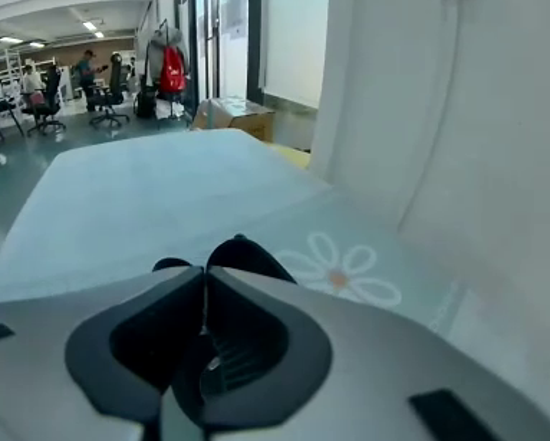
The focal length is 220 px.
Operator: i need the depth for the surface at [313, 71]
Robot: 40.4 inches.
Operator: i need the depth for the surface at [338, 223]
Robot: 14.2 inches.
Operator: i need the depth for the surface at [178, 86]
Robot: 82.7 inches.
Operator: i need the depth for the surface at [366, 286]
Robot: 10.9 inches.
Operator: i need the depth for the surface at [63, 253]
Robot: 8.1 inches.
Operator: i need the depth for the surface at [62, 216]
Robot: 9.7 inches.
